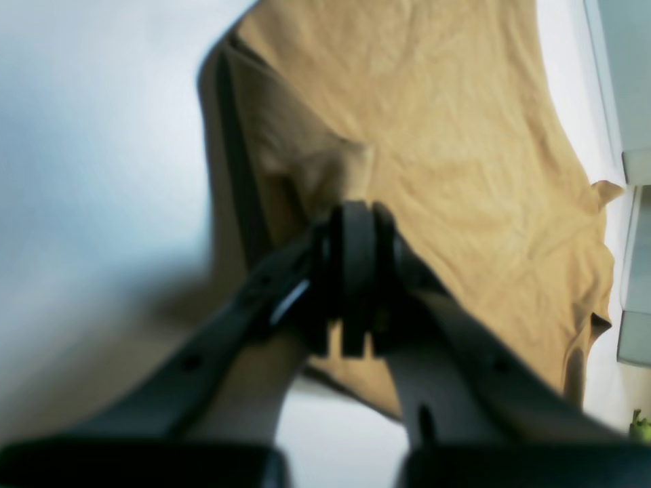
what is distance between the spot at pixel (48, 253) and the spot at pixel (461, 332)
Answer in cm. 11.4 centimeters
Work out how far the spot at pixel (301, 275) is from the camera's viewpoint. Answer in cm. 9.1 centimeters
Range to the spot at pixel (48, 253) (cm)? 11.0 centimeters
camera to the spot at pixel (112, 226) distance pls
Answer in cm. 12.0 centimeters
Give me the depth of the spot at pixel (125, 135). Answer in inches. 4.8 inches
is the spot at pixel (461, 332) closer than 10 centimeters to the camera yep
